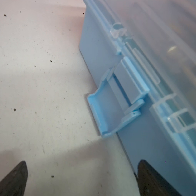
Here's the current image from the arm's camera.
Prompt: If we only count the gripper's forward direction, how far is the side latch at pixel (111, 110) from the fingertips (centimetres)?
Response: About 5.0 cm.

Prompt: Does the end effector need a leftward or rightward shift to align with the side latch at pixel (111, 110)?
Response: Right.

